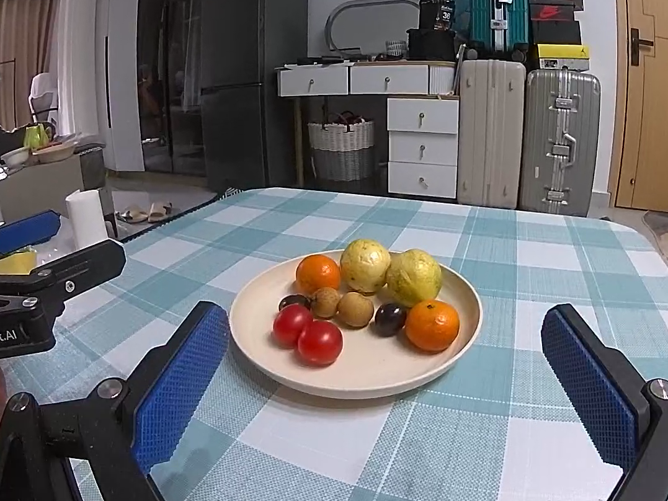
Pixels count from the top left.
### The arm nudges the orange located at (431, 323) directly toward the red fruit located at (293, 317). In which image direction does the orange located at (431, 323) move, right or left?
left

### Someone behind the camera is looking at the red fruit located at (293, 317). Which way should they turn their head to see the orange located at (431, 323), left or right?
right

